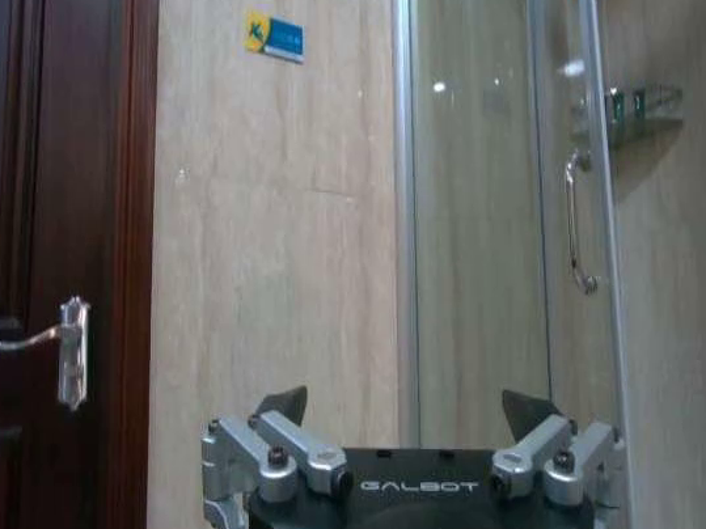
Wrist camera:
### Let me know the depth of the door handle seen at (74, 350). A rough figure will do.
I'd estimate 80 centimeters.

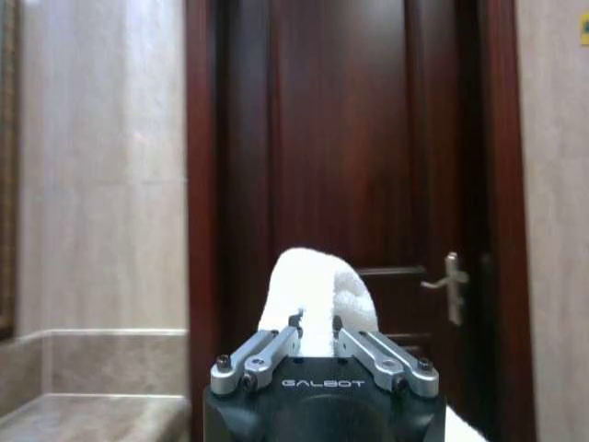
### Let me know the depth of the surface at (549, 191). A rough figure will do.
I'd estimate 72 centimeters.

